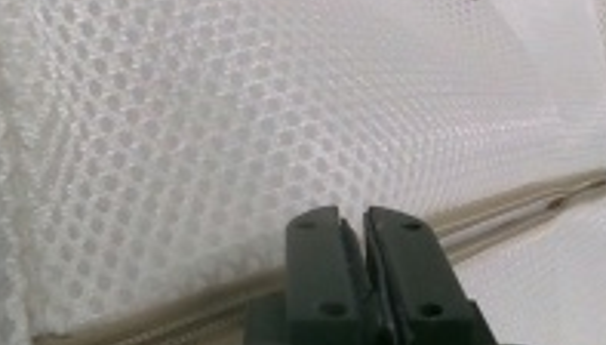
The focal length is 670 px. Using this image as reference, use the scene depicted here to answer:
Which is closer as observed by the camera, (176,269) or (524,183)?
(176,269)

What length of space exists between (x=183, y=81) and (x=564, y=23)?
0.26 meters

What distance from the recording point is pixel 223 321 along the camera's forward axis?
0.380 feet

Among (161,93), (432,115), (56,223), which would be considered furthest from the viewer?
(432,115)

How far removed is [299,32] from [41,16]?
78 millimetres

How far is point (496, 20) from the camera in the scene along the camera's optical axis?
0.922ft

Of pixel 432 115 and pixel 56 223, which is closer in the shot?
pixel 56 223

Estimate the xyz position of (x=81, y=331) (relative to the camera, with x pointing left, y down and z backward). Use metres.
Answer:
(0.032, 0.023, -0.094)

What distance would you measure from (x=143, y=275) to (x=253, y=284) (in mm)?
25

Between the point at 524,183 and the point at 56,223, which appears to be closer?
the point at 56,223

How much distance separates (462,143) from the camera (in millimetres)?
222

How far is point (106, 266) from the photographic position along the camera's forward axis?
0.10m

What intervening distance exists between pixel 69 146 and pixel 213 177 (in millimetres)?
30

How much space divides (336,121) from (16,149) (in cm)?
9.0

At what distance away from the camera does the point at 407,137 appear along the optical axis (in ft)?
0.64

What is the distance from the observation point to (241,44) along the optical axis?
0.15m

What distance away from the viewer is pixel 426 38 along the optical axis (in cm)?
23.0

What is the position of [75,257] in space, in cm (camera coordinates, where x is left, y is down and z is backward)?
(3.3, 1.2, -9.5)

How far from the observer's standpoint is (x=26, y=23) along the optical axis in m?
0.10

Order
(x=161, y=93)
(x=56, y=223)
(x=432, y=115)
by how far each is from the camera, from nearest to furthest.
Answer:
(x=56, y=223)
(x=161, y=93)
(x=432, y=115)

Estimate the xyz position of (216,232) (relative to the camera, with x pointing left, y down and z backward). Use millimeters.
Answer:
(15, 11, -118)

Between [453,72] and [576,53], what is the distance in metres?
0.14

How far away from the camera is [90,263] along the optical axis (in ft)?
0.32
